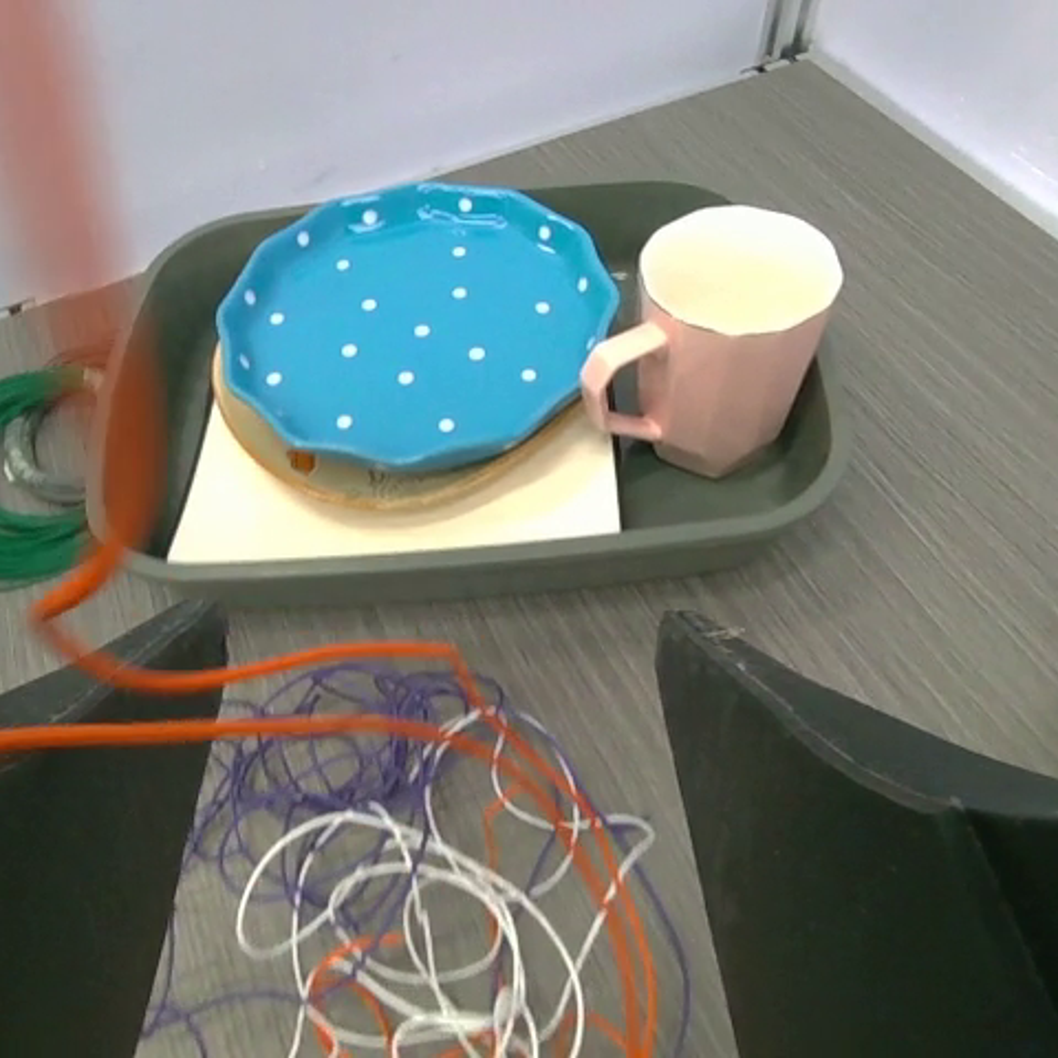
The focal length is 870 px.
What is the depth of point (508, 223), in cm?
46.8
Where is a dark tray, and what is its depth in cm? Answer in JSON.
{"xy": [702, 530], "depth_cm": 35.2}
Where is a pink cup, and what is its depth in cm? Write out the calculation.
Location: (741, 281)
Edge pixels: (657, 451), (772, 213)
Apparent size = sqrt((772 - 657)**2 + (451 - 213)**2) = 264 px
Actual size ~ 11.7 cm
Distance = focal length * actual size / apparent size = 870 * 11.7 / 264 = 38.6 cm
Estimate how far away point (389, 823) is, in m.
0.355
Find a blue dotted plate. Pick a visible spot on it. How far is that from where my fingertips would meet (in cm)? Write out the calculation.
Where the fingertips would meet: at (436, 632), depth ~ 14.9 cm
Blue dotted plate: at (408, 329), depth ~ 43.4 cm
Forward = object depth - fingertip depth = 43.4 - 14.9 = 28.5 cm
Right of the fingertips ~ -1.9 cm
Down from the fingertips ~ -11.8 cm
Distance = sqrt(forward**2 + right**2 + down**2) = sqrt(28.5**2 + (-1.9)**2 + (-11.8)**2) = 30.9 cm
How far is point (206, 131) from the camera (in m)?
0.603
